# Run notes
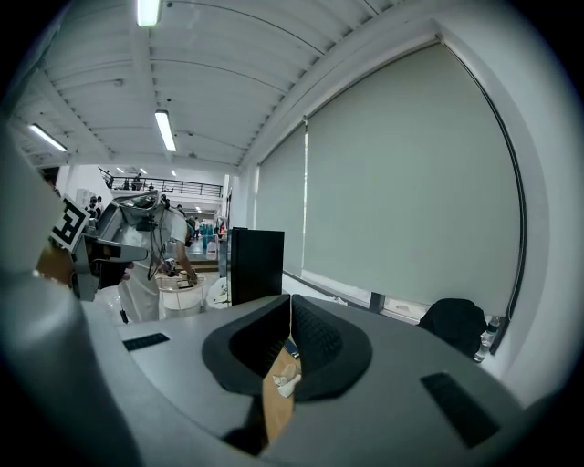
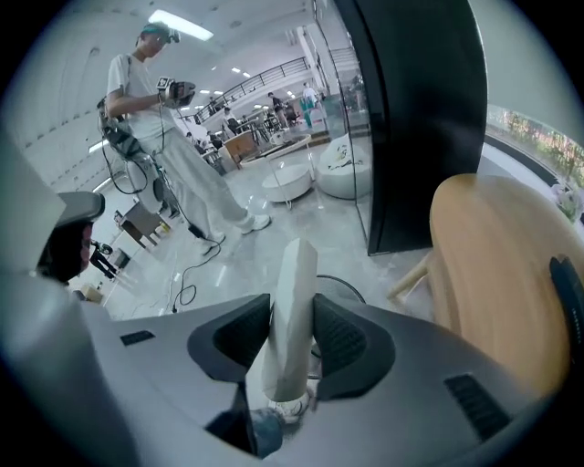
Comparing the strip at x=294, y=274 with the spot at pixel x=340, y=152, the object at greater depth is the spot at pixel x=340, y=152.
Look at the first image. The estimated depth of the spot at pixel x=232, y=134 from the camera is 90 in.
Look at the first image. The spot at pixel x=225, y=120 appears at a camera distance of 74 in.
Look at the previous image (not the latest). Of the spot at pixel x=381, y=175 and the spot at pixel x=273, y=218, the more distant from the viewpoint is the spot at pixel x=273, y=218.
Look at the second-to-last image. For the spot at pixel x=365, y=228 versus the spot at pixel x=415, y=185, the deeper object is the spot at pixel x=365, y=228.
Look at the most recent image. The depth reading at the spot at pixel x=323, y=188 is 40 in.
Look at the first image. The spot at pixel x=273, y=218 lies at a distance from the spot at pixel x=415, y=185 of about 74 in.
